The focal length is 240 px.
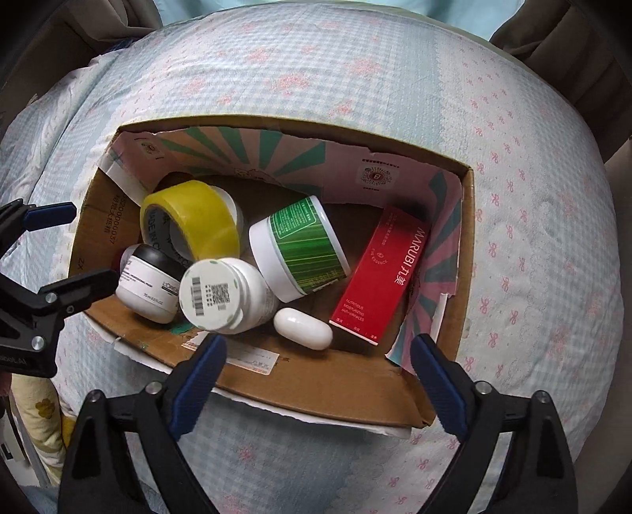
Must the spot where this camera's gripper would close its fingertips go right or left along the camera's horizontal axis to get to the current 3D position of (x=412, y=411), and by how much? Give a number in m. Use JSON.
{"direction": "right", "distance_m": 0.057}

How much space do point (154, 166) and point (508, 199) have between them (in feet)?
1.349

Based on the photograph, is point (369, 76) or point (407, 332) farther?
point (369, 76)

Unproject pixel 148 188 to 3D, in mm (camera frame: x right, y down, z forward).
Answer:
(-192, -94, 216)

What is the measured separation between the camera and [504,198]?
213 millimetres

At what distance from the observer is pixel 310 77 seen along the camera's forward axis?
0.816ft

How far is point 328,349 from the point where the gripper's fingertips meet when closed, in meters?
0.073

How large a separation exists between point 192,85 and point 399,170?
0.367 m

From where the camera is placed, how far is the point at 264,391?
0.121 m

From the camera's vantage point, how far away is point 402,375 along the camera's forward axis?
0.162 meters

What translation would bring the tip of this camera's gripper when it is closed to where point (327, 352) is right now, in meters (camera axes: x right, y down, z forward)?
(0.007, 0.030, 0.061)

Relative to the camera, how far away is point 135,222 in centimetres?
21.5

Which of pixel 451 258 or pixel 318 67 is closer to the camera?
pixel 451 258

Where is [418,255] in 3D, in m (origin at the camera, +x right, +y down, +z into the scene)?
(0.080, -0.012, 0.178)

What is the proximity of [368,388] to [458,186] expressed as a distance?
146mm

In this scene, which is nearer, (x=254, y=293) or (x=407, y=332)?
(x=254, y=293)

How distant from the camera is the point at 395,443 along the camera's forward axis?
189 mm

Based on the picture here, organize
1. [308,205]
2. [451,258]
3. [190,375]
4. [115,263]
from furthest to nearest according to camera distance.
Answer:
[115,263]
[308,205]
[451,258]
[190,375]

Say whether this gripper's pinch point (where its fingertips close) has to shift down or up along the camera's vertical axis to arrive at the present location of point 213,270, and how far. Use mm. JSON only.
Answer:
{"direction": "up", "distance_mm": 36}

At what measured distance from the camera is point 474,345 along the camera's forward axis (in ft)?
0.657

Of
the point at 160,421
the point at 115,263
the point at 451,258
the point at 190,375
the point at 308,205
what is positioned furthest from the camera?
the point at 115,263

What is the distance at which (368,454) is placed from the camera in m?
0.189

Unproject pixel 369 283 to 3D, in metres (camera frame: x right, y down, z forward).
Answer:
(0.039, 0.010, 0.176)

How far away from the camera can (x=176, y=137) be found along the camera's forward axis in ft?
0.534

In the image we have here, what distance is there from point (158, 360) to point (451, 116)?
0.388m

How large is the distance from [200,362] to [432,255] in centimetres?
16.4

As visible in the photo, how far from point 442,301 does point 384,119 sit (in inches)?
8.55
